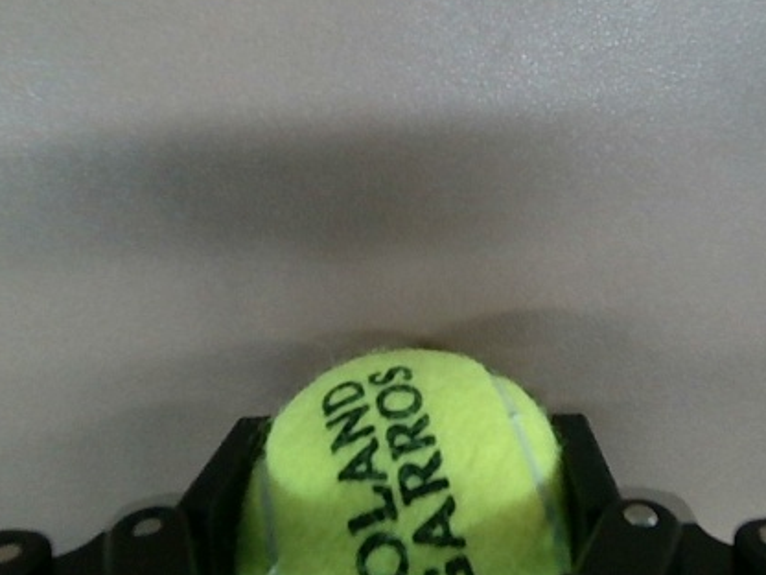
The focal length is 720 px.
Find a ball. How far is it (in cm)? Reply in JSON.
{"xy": [400, 500], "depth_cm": 11.5}
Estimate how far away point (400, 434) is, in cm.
12.2
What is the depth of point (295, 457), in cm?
12.4
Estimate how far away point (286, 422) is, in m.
0.13
